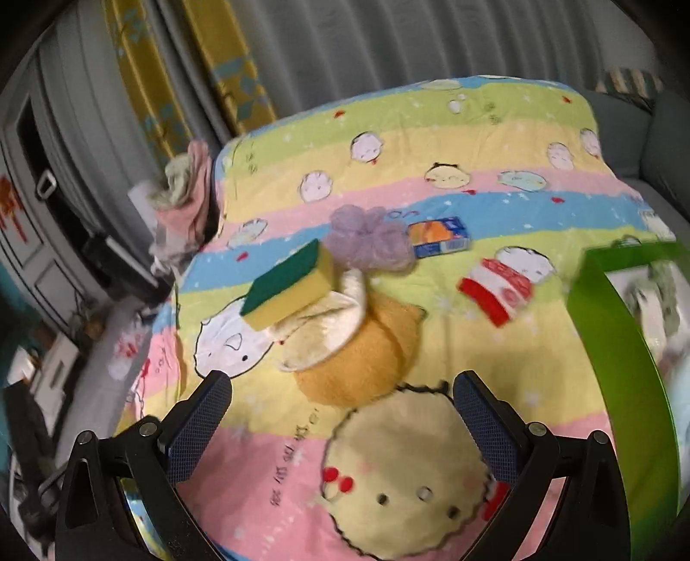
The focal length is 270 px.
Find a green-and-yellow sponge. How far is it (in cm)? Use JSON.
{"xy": [305, 277], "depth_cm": 21.6}
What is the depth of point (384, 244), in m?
0.30
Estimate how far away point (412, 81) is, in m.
0.71
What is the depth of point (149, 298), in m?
1.15
